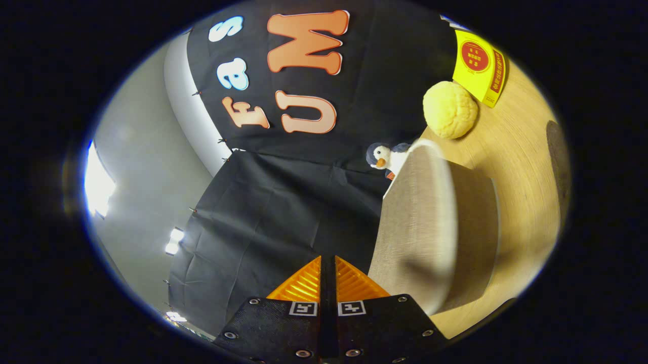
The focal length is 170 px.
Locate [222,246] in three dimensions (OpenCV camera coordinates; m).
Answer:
(-0.666, 0.420, 0.822)

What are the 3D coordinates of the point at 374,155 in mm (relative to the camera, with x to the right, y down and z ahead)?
(148, -122, 521)

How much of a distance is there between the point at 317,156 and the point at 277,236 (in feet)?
2.070

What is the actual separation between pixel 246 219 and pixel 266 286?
1.603 feet

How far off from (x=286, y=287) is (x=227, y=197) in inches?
46.45

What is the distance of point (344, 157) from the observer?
1.005 meters

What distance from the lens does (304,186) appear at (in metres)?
1.083

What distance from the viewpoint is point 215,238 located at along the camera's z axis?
853mm

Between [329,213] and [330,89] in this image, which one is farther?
[329,213]

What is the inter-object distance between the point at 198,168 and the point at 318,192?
2.023 m

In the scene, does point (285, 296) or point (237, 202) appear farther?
point (237, 202)

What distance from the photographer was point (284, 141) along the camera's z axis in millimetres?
1003

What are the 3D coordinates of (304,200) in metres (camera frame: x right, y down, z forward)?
(-0.154, 0.083, 1.032)

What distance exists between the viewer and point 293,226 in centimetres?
93.8

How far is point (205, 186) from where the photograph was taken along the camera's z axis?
2.053 meters

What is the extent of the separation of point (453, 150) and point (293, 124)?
76.6 cm

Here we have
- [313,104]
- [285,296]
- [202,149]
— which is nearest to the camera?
[285,296]

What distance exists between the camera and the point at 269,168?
1.165 m

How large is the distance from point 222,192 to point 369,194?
1.045 metres

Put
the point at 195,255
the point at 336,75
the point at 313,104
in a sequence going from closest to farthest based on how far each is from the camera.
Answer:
1. the point at 336,75
2. the point at 313,104
3. the point at 195,255

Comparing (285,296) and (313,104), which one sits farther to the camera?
(313,104)

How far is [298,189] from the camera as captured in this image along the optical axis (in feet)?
3.515

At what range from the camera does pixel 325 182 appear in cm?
108.8
